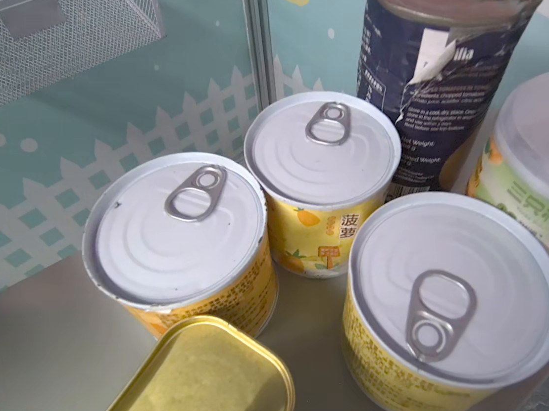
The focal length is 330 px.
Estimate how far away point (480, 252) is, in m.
0.13
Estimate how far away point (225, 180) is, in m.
0.15
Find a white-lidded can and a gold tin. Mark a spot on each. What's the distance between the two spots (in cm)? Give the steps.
White-lidded can: at (455, 304), depth ~ 11.8 cm
Gold tin: at (207, 372), depth ~ 11.9 cm
Offset across the image ~ 9.1 cm
Depth offset = 11.9 - 11.8 = 0.1 cm
Total distance = sqrt(offset across the image**2 + depth offset**2) = sqrt(9.1**2 + 0.1**2) = 9.1 cm
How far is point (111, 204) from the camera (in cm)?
14.7
